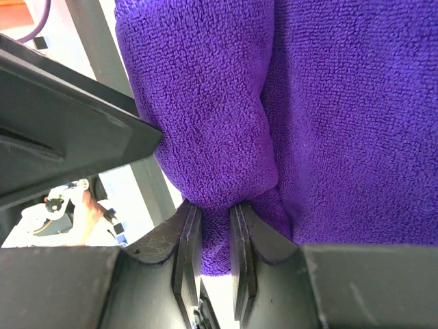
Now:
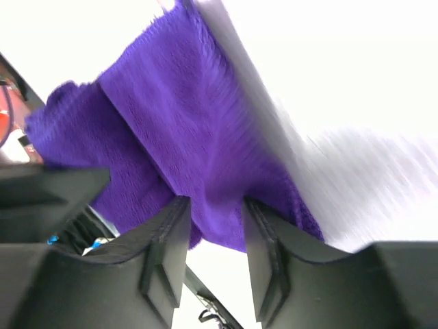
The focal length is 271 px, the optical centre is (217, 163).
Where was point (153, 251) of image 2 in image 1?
on the gripper
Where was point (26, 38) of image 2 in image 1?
out of view
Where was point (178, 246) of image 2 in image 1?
on the gripper
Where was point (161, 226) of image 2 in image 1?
on the gripper
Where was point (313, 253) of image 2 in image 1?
on the gripper
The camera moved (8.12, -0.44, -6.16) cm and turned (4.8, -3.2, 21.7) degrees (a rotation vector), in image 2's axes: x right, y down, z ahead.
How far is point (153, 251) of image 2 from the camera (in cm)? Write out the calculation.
Match in image 1: it moves with the camera, so can't triangulate
Depth ≈ 7.3 cm
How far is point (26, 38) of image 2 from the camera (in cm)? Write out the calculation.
Match in image 1: out of view, so can't triangulate
Depth ≈ 23.9 cm
